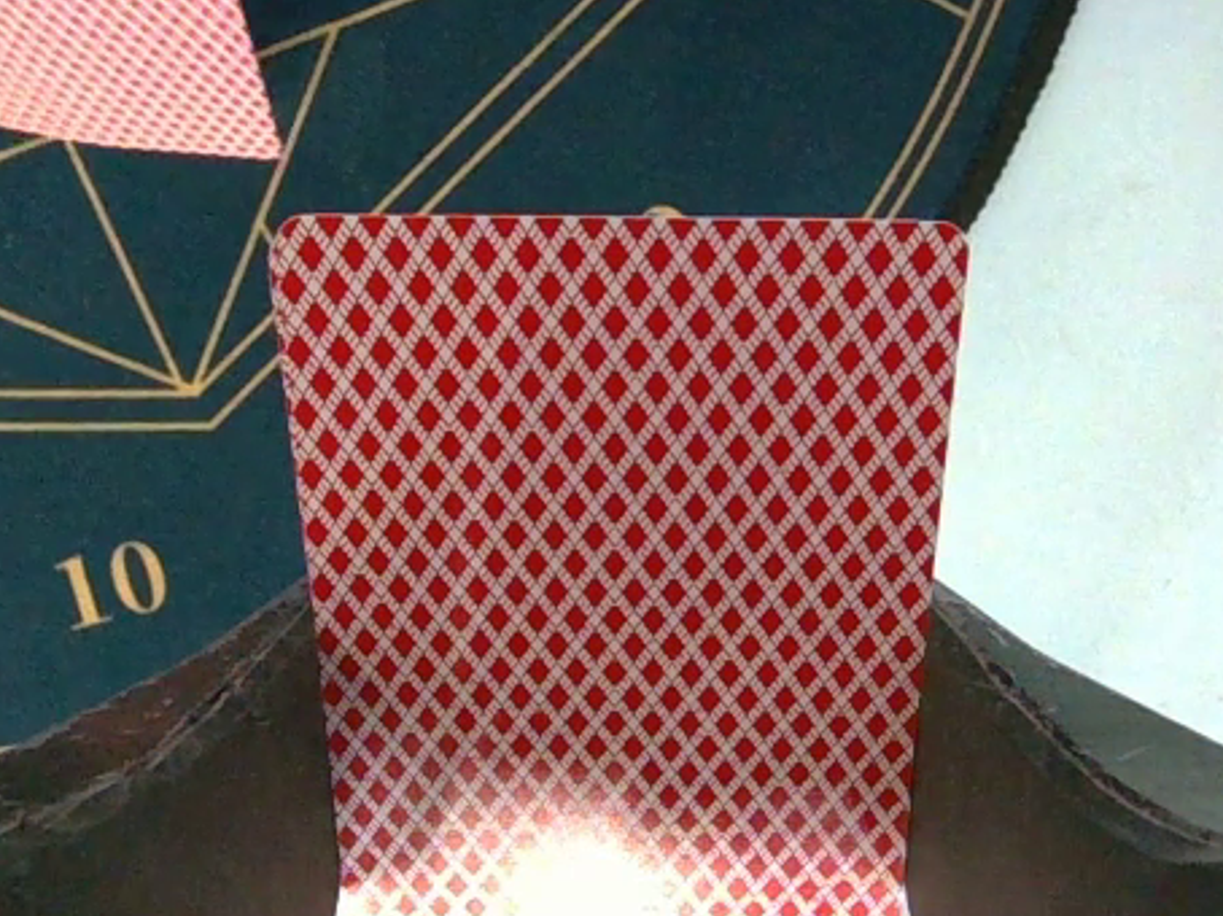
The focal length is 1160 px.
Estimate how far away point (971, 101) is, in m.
0.266
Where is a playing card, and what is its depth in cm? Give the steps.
Location: (620, 402)
Edge pixels: (313, 598), (928, 598)
Size in the image = 928 - 313 = 615 px
Physical size: about 6.1 cm
Depth = focal length * physical size / size in the image = 1160 * 6.1 / 615 = 11.5 cm
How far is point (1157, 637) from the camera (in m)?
0.294
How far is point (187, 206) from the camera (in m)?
0.250
